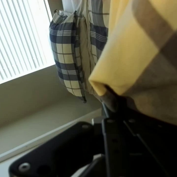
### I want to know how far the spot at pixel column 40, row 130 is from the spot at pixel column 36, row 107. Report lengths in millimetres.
360 millimetres

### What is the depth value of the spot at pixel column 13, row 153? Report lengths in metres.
1.632 metres

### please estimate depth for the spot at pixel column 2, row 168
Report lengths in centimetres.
154.0 centimetres

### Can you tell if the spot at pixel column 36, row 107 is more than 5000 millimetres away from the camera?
No

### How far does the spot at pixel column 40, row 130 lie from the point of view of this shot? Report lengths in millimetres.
1848 millimetres

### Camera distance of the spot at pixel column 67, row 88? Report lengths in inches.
65.6 inches

